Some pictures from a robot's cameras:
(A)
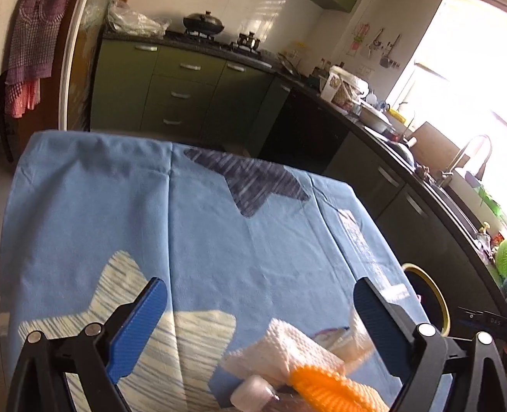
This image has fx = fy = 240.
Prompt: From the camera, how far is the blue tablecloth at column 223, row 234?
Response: ~293 mm.

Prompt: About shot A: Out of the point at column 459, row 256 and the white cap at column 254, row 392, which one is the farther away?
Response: The point at column 459, row 256.

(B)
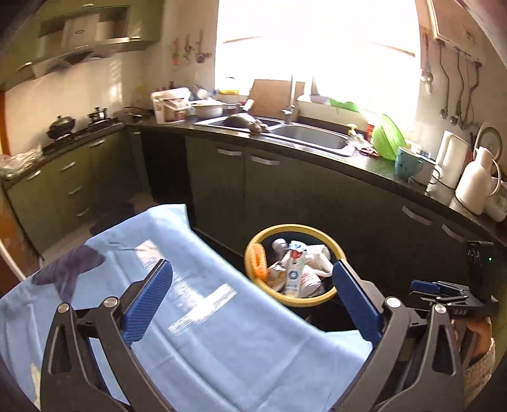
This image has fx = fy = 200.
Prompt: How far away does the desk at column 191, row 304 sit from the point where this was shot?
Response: ~263 mm.

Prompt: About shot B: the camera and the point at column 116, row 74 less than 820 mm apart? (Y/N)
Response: N.

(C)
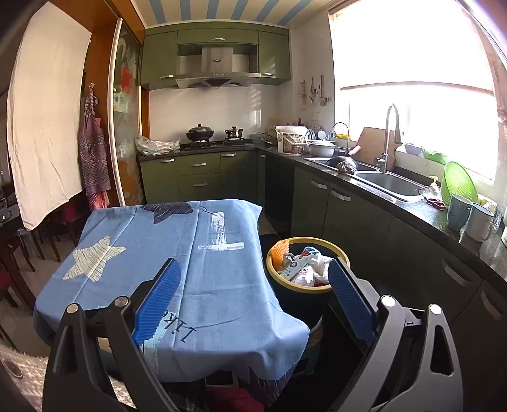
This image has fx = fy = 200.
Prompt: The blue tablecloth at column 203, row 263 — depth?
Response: ~426 mm.

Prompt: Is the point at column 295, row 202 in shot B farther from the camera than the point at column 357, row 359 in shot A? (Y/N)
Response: Y.

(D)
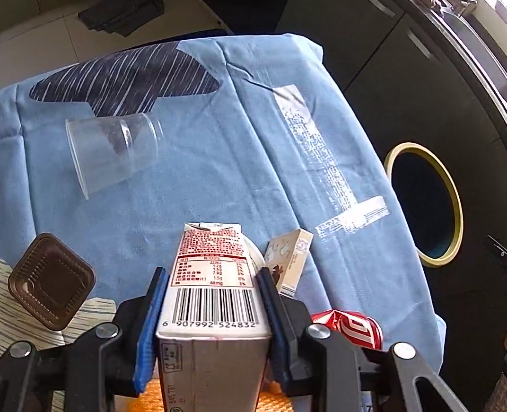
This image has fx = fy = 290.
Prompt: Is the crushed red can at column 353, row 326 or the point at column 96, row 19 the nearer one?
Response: The crushed red can at column 353, row 326.

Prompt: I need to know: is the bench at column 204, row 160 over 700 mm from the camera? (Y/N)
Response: N.

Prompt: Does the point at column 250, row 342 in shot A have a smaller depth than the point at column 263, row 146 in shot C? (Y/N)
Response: Y.

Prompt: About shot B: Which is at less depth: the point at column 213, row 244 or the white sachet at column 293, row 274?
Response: The white sachet at column 293, row 274.

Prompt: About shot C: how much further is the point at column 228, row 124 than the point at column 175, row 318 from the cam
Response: ~2060 mm.

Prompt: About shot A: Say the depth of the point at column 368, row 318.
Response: ~88 mm.

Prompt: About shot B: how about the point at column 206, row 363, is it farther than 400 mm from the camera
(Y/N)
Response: N.

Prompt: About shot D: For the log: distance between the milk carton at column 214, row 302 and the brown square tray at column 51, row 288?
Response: ~216 mm.

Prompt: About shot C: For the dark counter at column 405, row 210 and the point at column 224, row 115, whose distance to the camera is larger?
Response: The point at column 224, row 115.

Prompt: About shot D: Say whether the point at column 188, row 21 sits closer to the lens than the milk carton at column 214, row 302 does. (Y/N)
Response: N.

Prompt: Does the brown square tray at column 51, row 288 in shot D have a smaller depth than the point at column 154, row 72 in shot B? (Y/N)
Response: Y.

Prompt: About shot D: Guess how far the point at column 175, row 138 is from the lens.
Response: ~300 mm.

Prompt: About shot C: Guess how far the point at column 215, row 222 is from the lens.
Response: ~606 mm.

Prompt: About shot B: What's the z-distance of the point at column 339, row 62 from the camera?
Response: ~837 mm.

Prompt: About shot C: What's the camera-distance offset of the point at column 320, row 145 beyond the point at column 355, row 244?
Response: ~577 mm.

